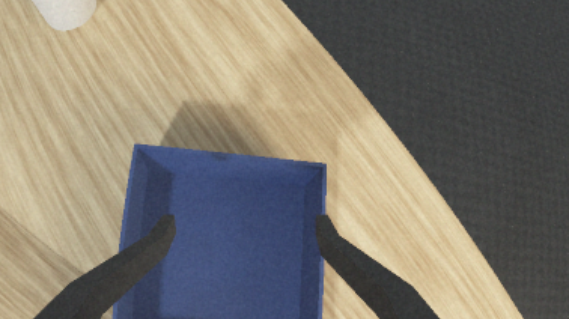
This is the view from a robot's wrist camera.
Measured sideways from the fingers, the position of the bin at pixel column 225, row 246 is 19 mm left.
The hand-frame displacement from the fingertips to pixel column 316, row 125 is 51 mm right, 16 mm up and 145 mm forward.
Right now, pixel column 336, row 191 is 135 mm from the gripper tips.
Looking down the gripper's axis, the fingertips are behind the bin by 78 mm.
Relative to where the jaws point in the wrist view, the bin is 55 mm down.
